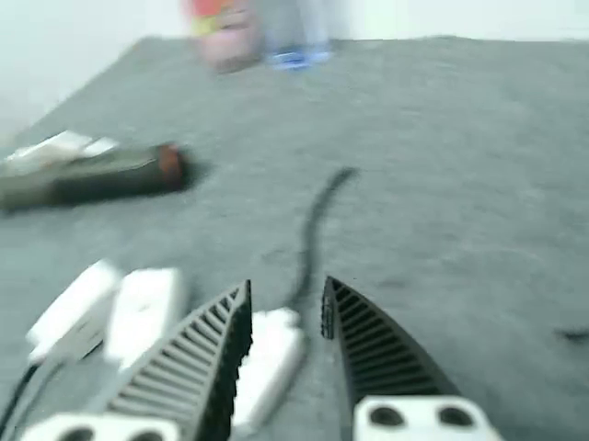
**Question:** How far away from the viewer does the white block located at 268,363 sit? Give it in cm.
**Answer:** roughly 18.8 cm

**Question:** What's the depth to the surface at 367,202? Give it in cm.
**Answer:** roughly 27.2 cm

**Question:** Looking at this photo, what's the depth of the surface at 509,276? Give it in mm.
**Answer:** roughly 218 mm

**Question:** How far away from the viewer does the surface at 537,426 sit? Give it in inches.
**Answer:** roughly 6.7 in

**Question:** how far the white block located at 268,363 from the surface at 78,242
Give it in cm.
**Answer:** roughly 18.5 cm

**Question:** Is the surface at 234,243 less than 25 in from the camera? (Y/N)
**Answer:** Y

